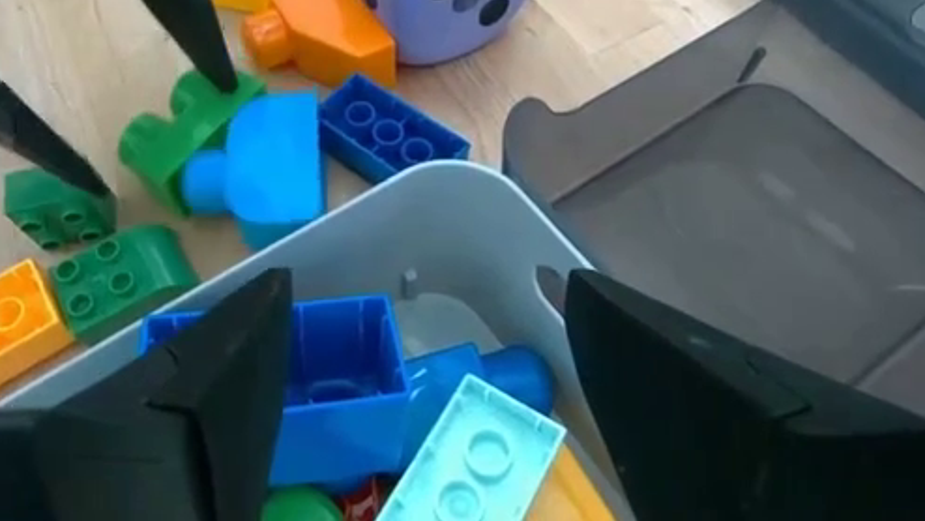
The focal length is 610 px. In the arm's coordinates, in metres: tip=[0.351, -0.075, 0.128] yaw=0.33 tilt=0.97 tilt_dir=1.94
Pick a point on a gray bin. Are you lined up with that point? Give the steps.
Gray bin: at (753, 184)
Spot straight below the gripper: (429, 410)
Offset right in the image ≈ 0.146 m
Offset up in the image ≈ 0.104 m
Image right, in the arm's axes = (cos(yaw), sin(yaw)) = (cos(0.33), sin(0.33)) = (0.946, 0.324)
Image up, in the arm's axes = (-sin(yaw), cos(yaw)) = (-0.324, 0.946)
Move = offset right · image right + offset up · image up = 0.146 · (0.946, 0.324) + 0.104 · (-0.324, 0.946) = (0.104, 0.146) m
New position = tip + move = (0.351, -0.075) + (0.104, 0.146) = (0.455, 0.071) m
Length of the move = √(0.104² + 0.146²) = 0.179 m
Lined up (within 0.02 m)? 0.179 ≥ 0.02, so no
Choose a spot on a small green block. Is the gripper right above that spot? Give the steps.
Small green block: at (62, 216)
Spot straight below the gripper: (429, 410)
Offset right in the image ≈ -0.138 m
Offset up in the image ≈ 0.079 m
Image right, in the arm's axes = (cos(yaw), sin(yaw)) = (cos(0.33), sin(0.33)) = (0.946, 0.324)
Image up, in the arm's axes = (-sin(yaw), cos(yaw)) = (-0.324, 0.946)
Move = offset right · image right + offset up · image up = -0.138 · (0.946, 0.324) + 0.079 · (-0.324, 0.946) = (-0.156, 0.030) m
New position = tip + move = (0.351, -0.075) + (-0.156, 0.030) = (0.195, -0.045) m
Length of the move = √((-0.156)² + 0.030²) = 0.159 m
Lined up (within 0.02 m)? 0.159 ≥ 0.02, so no
